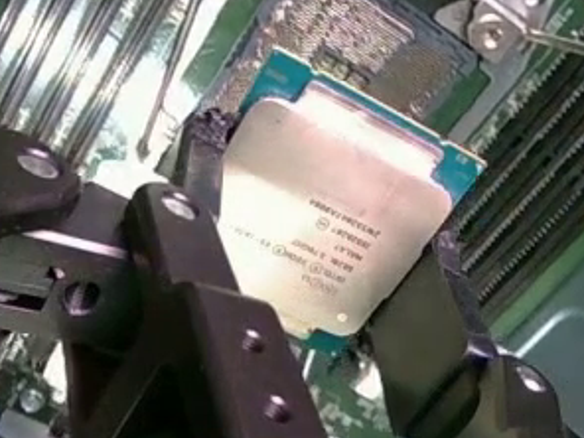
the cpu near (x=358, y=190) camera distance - 14.5 cm
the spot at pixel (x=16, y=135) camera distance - 10.9 cm
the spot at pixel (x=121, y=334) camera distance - 10.9 cm
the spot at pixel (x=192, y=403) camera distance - 7.8 cm
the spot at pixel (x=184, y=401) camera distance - 8.0 cm
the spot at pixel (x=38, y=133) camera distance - 20.0 cm
